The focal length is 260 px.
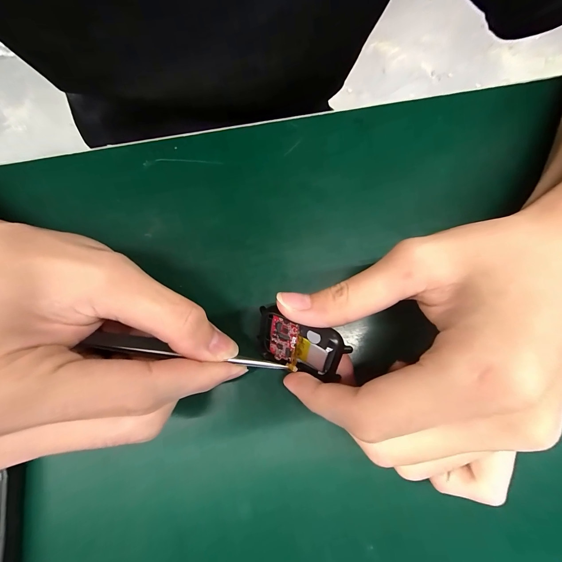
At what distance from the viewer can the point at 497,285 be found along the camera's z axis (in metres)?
0.095

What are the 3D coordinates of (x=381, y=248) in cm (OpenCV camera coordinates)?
(6.4, -2.1, 16.4)

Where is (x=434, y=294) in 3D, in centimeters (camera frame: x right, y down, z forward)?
(6.4, 0.6, 10.7)

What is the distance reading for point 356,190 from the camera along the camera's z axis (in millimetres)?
187

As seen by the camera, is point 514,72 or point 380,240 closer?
point 380,240

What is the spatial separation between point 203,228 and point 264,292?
61 millimetres

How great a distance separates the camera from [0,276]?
0.096 metres

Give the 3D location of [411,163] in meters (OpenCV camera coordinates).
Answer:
(0.095, -0.086, 0.189)

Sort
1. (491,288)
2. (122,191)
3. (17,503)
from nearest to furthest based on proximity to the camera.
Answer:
(491,288) → (17,503) → (122,191)

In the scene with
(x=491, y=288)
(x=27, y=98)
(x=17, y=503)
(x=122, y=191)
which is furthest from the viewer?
(x=27, y=98)

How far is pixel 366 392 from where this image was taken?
0.320ft

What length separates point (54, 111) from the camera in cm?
112.2

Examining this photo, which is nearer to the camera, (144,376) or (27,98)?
(144,376)

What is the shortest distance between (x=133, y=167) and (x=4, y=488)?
19.8cm

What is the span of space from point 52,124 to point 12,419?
62.03 inches

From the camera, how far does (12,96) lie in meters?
1.100

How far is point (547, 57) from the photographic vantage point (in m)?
1.112

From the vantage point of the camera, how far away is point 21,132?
1.100 meters

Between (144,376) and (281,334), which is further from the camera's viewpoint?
(281,334)

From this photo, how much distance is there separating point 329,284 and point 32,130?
1594 millimetres

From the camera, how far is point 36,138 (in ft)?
3.667

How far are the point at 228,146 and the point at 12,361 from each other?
17.1 cm
